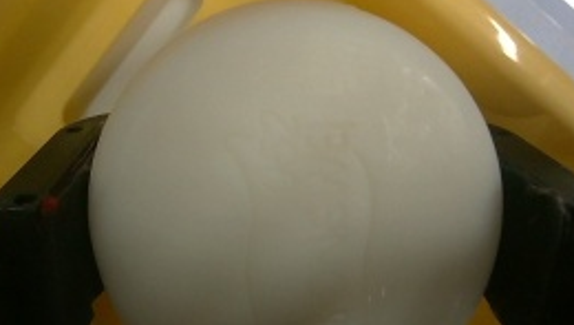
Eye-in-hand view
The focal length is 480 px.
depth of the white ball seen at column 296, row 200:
6.8 cm
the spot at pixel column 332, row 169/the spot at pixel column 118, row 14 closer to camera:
the spot at pixel column 332, row 169
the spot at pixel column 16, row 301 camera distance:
6.8 cm
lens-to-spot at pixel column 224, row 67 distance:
6.9 cm
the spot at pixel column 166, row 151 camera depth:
6.9 cm
